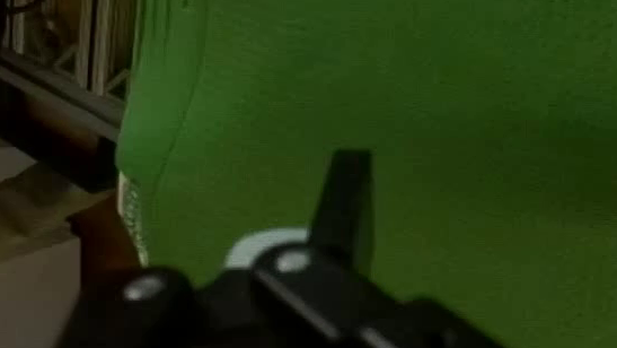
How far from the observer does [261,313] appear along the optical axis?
0.117 meters

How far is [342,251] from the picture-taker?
0.128 m

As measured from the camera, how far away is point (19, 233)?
1736 millimetres

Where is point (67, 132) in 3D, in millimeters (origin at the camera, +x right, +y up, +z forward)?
(-244, 45, 899)

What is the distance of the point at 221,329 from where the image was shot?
11.7 centimetres

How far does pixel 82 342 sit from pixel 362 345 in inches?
1.34

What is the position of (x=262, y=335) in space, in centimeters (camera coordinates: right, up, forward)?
(-0.6, -2.2, 11.8)

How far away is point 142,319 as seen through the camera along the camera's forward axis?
0.108 meters

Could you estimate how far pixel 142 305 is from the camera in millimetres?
111

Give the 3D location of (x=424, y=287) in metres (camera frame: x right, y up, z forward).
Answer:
(0.028, -0.027, 0.201)

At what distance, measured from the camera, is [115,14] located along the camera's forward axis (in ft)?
2.563

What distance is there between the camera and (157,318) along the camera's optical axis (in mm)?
108

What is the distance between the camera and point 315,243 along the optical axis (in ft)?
0.421
